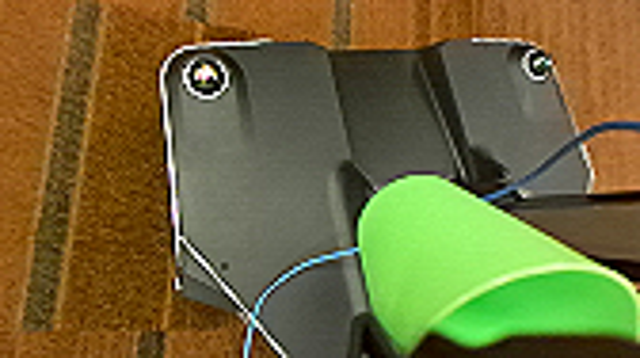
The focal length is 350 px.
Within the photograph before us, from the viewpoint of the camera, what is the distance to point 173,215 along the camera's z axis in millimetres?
382

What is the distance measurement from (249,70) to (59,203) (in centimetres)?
44.0

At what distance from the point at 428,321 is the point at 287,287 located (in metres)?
0.282

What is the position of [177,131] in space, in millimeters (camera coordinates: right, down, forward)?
(-166, -56, 401)

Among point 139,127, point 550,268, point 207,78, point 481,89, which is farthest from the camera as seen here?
point 139,127

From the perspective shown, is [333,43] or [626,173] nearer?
[333,43]

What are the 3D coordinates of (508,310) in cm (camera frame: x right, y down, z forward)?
(9.4, 6.6, 17.2)

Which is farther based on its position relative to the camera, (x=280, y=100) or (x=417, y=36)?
(x=417, y=36)

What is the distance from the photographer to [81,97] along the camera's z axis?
2.073 ft

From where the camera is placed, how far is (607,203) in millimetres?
241

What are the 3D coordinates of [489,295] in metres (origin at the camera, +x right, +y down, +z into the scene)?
(0.087, 0.060, 0.178)

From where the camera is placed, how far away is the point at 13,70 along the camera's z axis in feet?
2.001

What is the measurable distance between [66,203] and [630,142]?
1453 mm

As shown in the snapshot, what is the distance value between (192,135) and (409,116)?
1.037 feet

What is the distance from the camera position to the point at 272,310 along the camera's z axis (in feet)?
1.202

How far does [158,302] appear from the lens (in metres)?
0.624

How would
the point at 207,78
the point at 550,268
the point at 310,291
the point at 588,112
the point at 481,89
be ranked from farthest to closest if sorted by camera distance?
the point at 588,112, the point at 481,89, the point at 207,78, the point at 310,291, the point at 550,268

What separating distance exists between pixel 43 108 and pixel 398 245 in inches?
28.26

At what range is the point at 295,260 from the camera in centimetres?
38.6

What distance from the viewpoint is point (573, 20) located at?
1.033 m

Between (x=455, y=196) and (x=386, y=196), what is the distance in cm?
4.0

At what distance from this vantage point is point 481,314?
182 millimetres

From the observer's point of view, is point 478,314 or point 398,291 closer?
point 398,291
